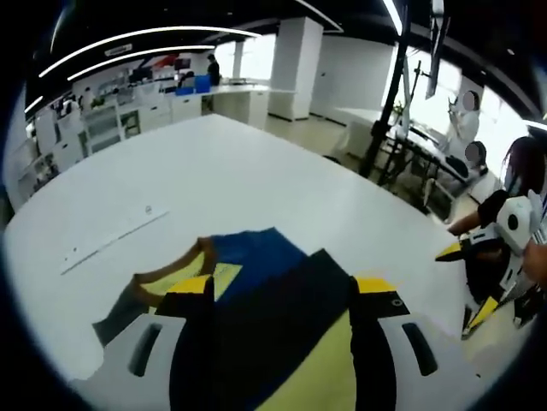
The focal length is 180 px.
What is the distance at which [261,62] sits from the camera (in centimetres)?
394.0

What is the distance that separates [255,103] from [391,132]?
100.52 inches

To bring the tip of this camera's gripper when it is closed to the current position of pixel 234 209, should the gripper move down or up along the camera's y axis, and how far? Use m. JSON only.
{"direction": "up", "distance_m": 0.038}

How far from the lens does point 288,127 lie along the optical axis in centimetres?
339.2

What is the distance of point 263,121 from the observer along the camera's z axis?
291.9 cm

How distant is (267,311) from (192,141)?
1.813 feet

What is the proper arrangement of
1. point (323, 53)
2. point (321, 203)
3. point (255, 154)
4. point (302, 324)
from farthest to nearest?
point (323, 53), point (255, 154), point (321, 203), point (302, 324)

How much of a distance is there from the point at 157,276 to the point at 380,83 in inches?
184.45

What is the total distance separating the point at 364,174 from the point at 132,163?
0.821 meters

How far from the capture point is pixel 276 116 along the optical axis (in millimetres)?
3957

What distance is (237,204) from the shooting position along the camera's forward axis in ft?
1.072

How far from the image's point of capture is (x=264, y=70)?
4.006 meters

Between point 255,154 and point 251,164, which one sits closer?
point 251,164

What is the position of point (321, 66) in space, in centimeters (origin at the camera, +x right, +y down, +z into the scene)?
(105.6, -348.8, 363.3)

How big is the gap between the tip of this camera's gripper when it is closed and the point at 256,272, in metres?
0.110

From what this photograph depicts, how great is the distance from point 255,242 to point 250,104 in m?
2.764

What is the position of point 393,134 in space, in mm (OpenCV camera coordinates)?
(360, -215, 471)

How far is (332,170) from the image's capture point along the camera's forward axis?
1.567ft

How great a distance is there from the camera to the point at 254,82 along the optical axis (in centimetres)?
421.3

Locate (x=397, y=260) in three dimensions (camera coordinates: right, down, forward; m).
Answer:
(0.206, 0.102, 0.260)

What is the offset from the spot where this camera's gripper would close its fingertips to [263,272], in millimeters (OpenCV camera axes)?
(-19, 40, 99)

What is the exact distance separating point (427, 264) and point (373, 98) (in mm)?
4388

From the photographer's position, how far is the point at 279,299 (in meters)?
0.195

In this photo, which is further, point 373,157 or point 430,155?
point 373,157

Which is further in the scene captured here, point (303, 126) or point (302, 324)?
point (303, 126)

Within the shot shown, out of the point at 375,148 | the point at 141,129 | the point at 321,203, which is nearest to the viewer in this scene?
the point at 321,203

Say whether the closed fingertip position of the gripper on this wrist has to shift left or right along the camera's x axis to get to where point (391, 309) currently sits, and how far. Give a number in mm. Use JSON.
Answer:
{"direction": "right", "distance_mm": 54}
